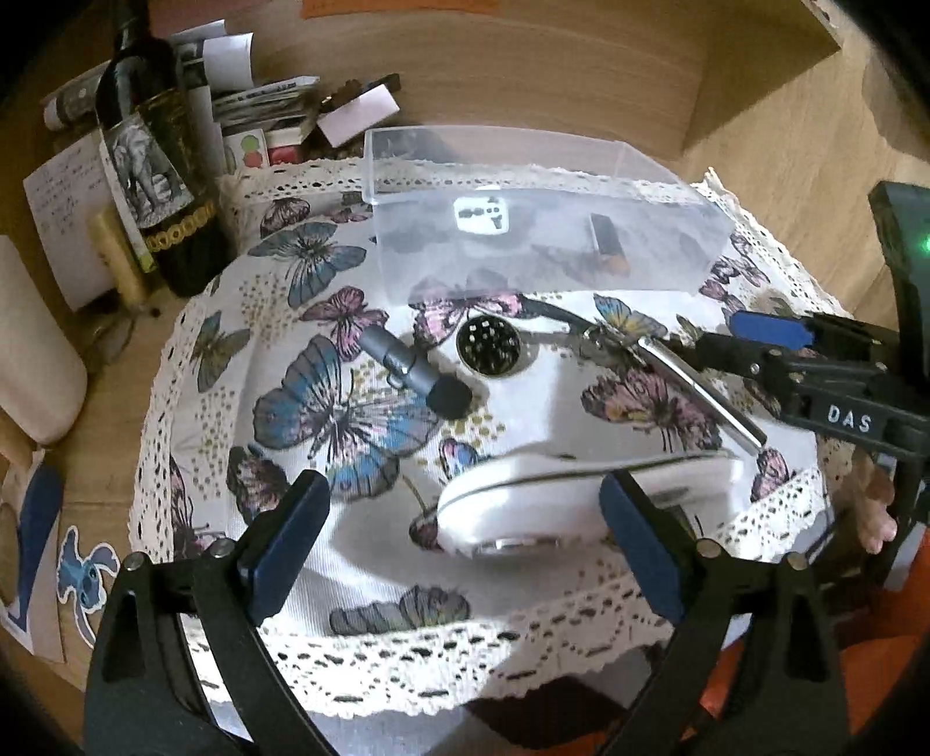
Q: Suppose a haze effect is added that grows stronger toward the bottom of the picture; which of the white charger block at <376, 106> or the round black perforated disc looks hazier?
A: the round black perforated disc
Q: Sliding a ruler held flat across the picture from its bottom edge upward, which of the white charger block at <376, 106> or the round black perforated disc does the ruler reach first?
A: the round black perforated disc
